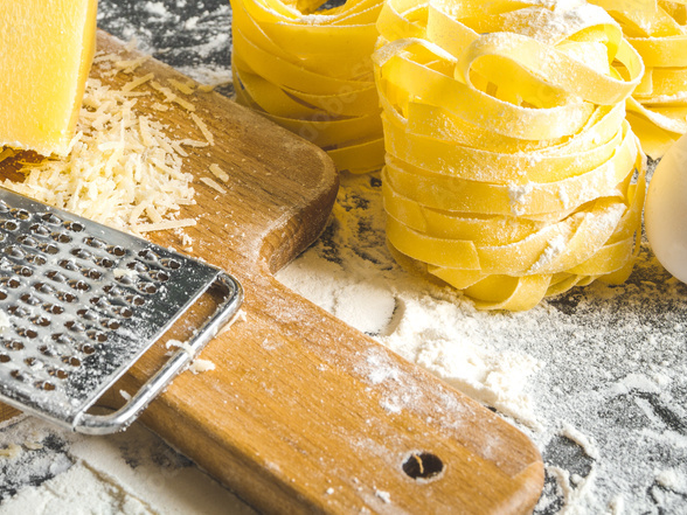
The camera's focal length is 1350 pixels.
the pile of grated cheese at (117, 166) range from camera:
35.5cm
